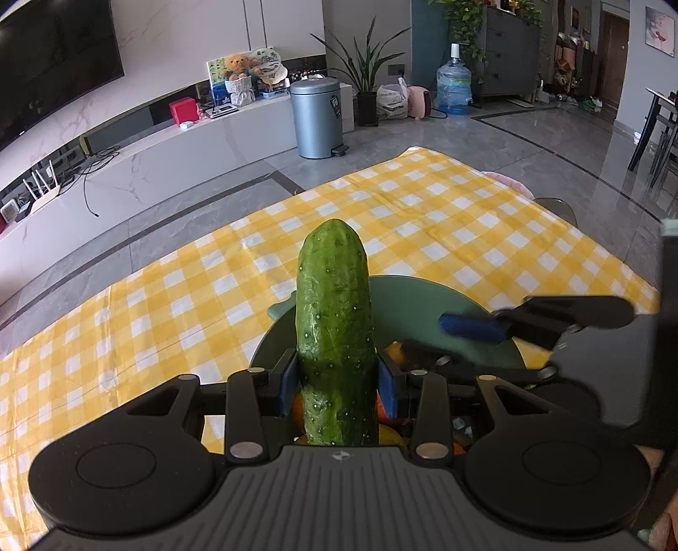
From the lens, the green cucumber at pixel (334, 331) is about thirteen centimetres away.
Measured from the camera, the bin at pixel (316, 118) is one hundred thirty-eight centimetres away.
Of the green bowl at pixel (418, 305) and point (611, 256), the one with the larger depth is point (611, 256).
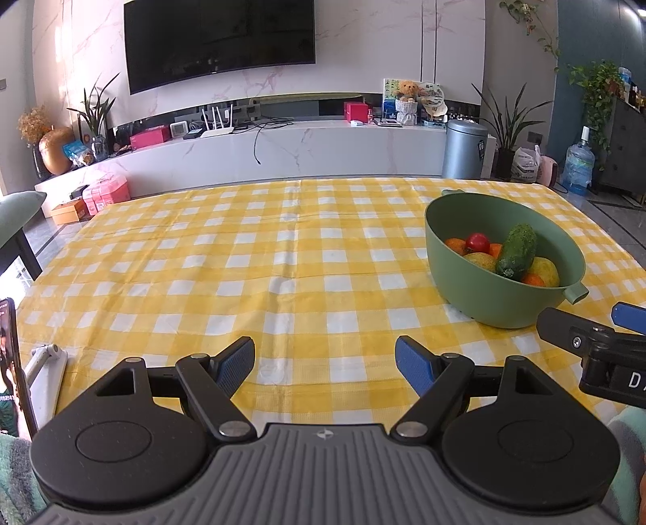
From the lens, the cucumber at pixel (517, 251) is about twenty-three centimetres away.
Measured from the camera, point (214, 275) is thirty-six centimetres away.
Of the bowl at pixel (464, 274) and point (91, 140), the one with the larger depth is point (91, 140).
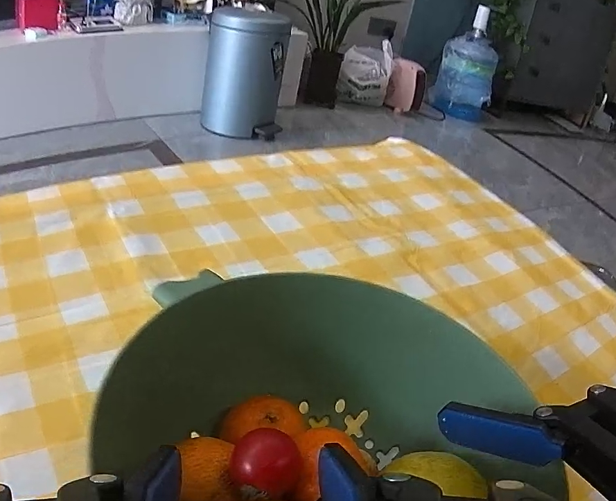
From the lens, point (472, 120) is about two hundred forty-seven centimetres away.
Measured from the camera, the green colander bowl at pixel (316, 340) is twenty-seven centimetres away.
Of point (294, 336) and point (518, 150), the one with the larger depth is point (518, 150).
